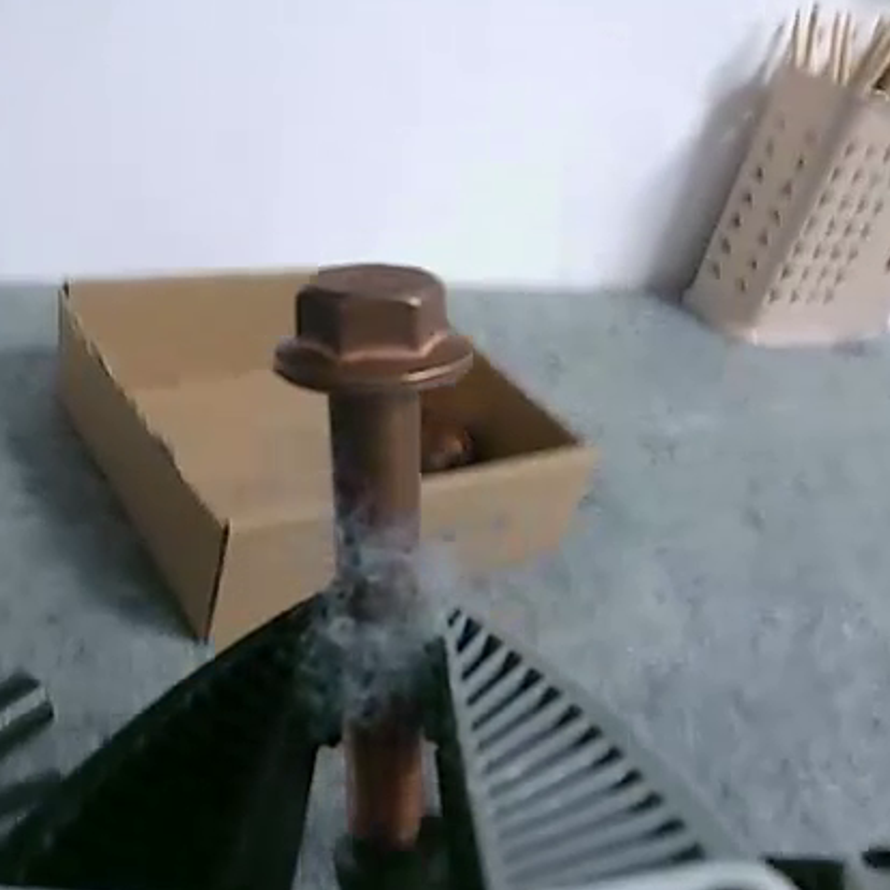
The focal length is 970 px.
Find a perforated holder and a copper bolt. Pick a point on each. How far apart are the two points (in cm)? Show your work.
Perforated holder: at (852, 181), depth: about 60.3 cm
Copper bolt: at (375, 342), depth: about 11.0 cm
Gap across the image: about 33.5 cm
Depth gap = 60.3 - 11.0 = 49.3 cm
Total distance = sqrt(gap across the image^2 + depth gap^2) = sqrt(33.5^2 + 49.3^2) = 59.6 cm
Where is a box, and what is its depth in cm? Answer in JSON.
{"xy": [211, 450], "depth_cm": 38.7}
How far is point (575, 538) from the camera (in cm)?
39.9
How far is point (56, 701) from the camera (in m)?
0.272
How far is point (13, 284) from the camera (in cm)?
46.2
